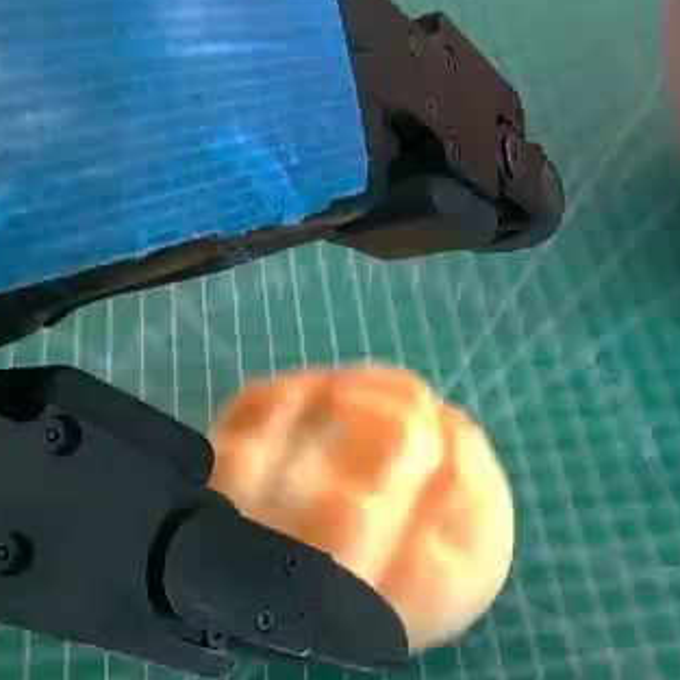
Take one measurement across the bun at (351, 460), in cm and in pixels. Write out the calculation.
Actual span ≈ 7.5 cm
Opposite edges: (251, 380), (503, 583)
Apparent span = sqrt((503 - 251)^2 + (583 - 380)^2) = 324 px
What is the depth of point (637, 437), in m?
0.25
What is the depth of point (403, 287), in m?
0.27
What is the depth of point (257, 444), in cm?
18.7
